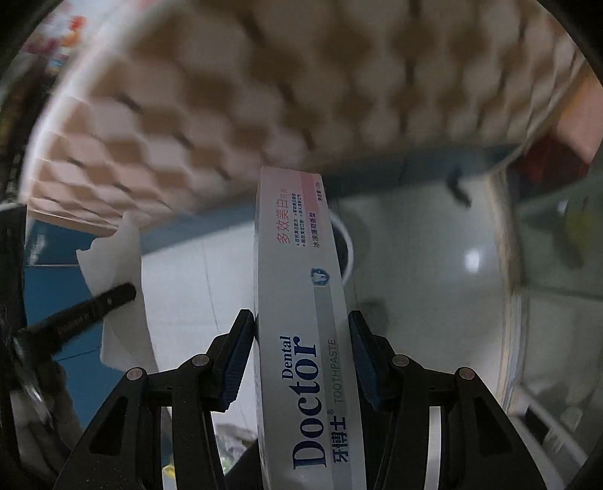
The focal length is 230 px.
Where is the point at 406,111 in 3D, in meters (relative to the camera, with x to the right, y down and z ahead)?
(0.123, -0.168, 0.211)

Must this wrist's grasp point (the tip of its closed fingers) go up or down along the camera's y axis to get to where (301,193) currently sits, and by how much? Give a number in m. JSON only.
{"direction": "up", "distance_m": 0.080}

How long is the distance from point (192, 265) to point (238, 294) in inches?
10.31

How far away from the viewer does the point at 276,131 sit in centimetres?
23.2

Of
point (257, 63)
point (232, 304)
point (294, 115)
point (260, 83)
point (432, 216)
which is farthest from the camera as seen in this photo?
point (232, 304)

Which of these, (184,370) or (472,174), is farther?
(472,174)

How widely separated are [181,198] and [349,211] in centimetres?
58.3

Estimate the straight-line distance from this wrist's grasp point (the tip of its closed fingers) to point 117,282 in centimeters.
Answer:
17.7

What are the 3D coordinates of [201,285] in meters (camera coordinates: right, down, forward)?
(-0.426, 0.123, 0.927)

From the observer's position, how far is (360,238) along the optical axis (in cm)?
77.1

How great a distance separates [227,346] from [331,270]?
0.071 meters

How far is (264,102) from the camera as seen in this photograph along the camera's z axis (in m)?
0.185

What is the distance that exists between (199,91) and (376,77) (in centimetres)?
16.0

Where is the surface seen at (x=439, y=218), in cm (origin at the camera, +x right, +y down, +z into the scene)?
(48.0, -13.0, 70.3)

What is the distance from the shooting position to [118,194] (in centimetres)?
25.6

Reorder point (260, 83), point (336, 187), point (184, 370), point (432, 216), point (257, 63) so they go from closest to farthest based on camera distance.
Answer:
point (184, 370) → point (257, 63) → point (260, 83) → point (336, 187) → point (432, 216)

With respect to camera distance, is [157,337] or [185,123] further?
[157,337]

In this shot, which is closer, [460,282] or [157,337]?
[460,282]

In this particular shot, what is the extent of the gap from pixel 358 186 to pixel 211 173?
0.458 metres

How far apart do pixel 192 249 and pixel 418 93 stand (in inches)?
38.53

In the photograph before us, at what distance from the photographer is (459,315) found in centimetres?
67.6

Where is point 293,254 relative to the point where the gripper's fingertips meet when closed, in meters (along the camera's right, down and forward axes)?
(-0.005, -0.037, 0.003)

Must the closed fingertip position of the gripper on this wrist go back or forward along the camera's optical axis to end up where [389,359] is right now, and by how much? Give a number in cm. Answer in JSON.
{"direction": "back", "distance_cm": 5.2}

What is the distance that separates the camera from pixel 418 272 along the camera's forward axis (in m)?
0.721

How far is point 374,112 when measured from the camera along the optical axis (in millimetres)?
215

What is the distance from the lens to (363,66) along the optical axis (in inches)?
5.86

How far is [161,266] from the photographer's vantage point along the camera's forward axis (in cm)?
99.2
